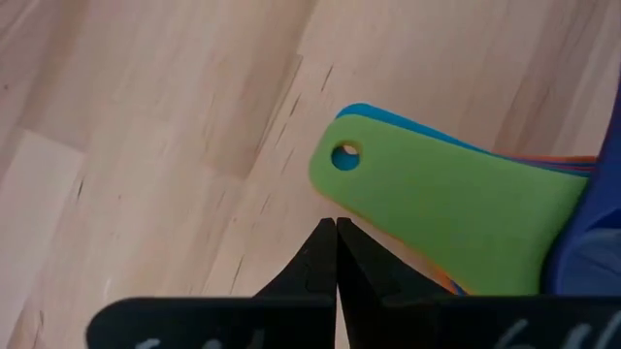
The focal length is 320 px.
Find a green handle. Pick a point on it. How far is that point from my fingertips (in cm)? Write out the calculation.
Where the fingertips would meet: pixel (336, 229), depth ≈ 10.9 cm
Green handle: pixel (456, 209), depth ≈ 9.5 cm
Ahead = object depth − fingertip depth = 9.5 − 10.9 = -1.4 cm
Right of the fingertips ≈ 3.5 cm
Down from the fingertips ≈ -0.8 cm
Straight-line distance = √(ahead² + right² + down²) = √((-1.4)² + 3.5² + (-0.8)²) = 3.9 cm
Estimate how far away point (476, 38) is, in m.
0.16
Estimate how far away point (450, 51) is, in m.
0.16
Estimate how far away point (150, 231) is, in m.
0.17
